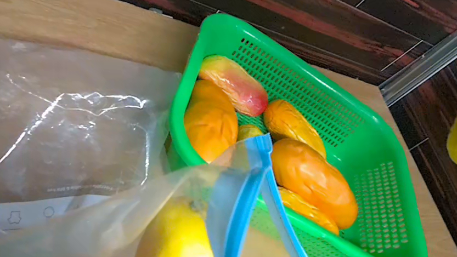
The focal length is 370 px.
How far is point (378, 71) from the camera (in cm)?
86.6
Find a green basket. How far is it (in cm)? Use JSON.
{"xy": [384, 233], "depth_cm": 51.9}
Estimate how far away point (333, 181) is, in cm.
47.5
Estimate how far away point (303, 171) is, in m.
0.460
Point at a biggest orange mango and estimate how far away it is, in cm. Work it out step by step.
Position in the image: (304, 171)
Edges: (302, 199), (328, 163)
Apparent size = sqrt((328 - 302)**2 + (199 - 163)**2) = 44 px
Actual size ~ 5.5 cm
Distance = focal length * actual size / apparent size = 370 * 5.5 / 44 = 46.2 cm
